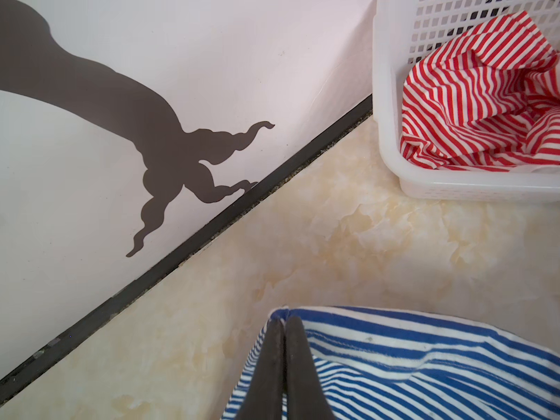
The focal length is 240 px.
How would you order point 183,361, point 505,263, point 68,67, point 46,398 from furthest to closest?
point 46,398 → point 183,361 → point 505,263 → point 68,67

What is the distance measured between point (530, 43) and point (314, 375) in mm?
413

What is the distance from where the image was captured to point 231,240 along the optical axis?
0.320m

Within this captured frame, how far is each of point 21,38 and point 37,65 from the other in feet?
0.051

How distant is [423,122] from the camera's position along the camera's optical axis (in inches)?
11.84

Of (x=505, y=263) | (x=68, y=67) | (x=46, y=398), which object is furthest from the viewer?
(x=46, y=398)

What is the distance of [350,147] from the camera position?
0.327 m

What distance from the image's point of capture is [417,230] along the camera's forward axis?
0.878 feet

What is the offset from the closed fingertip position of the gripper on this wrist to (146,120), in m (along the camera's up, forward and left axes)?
(0.130, 0.131, 0.129)

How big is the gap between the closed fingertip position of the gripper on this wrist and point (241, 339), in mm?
201

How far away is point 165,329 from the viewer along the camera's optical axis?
0.297 metres

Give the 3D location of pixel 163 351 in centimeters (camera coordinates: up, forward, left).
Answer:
(-15.9, 28.8, 14.1)

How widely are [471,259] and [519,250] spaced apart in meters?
0.044

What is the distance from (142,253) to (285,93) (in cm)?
28.1

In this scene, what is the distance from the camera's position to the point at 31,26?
149 mm

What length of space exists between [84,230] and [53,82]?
0.493 feet

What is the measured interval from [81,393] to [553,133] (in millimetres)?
579

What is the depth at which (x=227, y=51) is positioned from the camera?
226 millimetres

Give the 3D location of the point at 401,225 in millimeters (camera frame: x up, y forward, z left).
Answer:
(-17, 273, -141)

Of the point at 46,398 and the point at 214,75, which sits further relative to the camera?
the point at 46,398

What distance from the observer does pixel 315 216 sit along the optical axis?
0.995 ft

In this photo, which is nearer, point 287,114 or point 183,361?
point 183,361

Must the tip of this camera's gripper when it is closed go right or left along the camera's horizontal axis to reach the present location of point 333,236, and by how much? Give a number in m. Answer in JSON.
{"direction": "right", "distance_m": 0.066}

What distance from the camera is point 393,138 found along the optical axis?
0.223 m

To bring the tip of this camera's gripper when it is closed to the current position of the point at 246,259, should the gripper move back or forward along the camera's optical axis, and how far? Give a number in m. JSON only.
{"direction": "forward", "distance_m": 0.209}

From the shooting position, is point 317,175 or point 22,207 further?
point 317,175

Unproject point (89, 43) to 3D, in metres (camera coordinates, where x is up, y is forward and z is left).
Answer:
(0.115, 0.169, 0.140)
